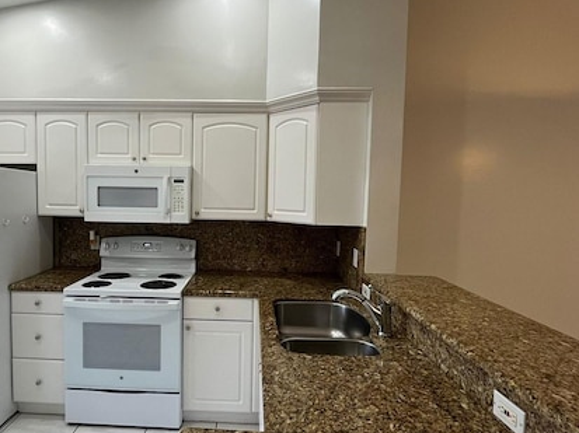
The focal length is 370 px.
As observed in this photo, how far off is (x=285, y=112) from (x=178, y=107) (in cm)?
76

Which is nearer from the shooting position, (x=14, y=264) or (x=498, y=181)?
(x=14, y=264)

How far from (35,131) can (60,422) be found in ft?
6.67

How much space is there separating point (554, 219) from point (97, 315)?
10.5ft

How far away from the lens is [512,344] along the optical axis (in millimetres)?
1279

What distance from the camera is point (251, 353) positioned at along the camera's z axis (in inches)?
94.4

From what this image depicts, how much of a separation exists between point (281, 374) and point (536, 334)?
2.81 feet

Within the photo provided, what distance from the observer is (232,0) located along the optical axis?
259 cm

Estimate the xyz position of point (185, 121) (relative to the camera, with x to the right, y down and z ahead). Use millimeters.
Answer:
(-757, -678, 2579)

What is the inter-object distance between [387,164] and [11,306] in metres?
2.56

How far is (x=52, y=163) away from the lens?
2499 millimetres

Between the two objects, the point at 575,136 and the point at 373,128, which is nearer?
the point at 373,128

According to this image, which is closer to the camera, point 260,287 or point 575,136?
point 260,287

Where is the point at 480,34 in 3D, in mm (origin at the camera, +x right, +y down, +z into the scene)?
(1274, -1256, 2813)

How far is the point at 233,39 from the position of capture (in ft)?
8.59

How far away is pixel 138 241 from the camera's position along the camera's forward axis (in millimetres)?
2791

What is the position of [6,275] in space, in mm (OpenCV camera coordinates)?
(-1853, 385, 2182)

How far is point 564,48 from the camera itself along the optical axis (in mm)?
2875

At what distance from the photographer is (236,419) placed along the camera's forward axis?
247 centimetres

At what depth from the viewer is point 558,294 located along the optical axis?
118 inches

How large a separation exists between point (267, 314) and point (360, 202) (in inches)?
34.8
